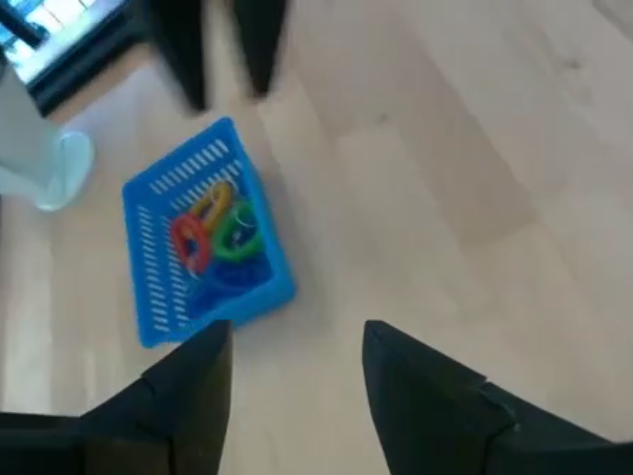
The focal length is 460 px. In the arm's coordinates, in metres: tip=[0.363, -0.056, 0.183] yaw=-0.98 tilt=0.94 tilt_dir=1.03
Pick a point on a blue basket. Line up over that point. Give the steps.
Blue basket: pixel (210, 159)
Where the gripper would land: (448, 430)
Offset right in the picture ≈ -0.139 m
Offset up in the picture ≈ 0.215 m
Picture right, in the arm's axes = (cos(yaw), sin(yaw)) = (cos(-0.98), sin(-0.98)) = (0.557, -0.830)
Picture up, in the arm's axes = (-sin(yaw), cos(yaw)) = (0.830, 0.557)
Move = offset right × picture right + offset up × picture up = -0.139 × (0.557, -0.830) + 0.215 × (0.830, 0.557) = (0.101, 0.235) m
New position = tip + move = (0.363, -0.056) + (0.101, 0.235) = (0.464, 0.179) m
Distance to move = √(0.101² + 0.235²) = 0.256 m
Lined up before the move (within 0.02 m)? 0.256 ≥ 0.02, so no
